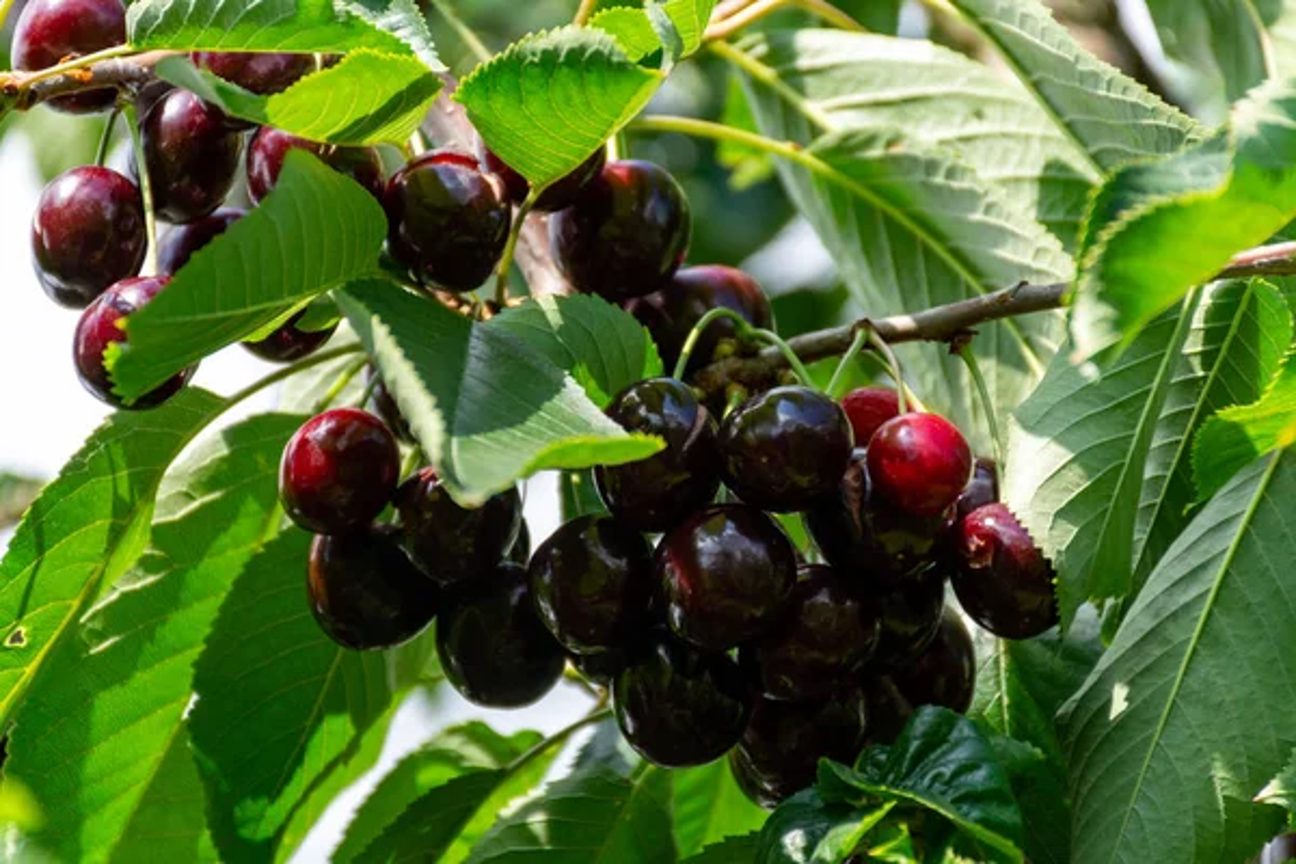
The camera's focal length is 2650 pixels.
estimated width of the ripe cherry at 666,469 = 2.6 cm.
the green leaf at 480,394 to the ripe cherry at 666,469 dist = 6.3 cm.
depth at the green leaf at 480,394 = 40.1 cm.
